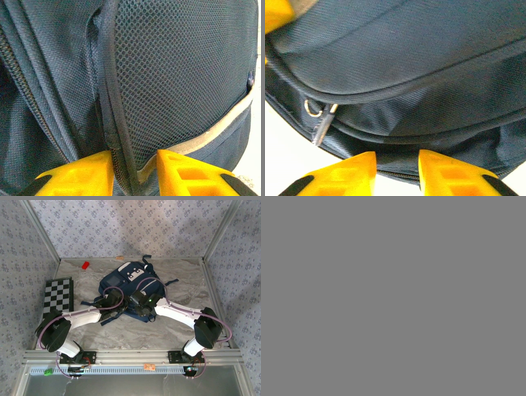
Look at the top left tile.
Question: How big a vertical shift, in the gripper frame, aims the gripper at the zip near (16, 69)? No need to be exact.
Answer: 5cm up.

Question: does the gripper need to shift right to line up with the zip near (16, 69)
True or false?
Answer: False.

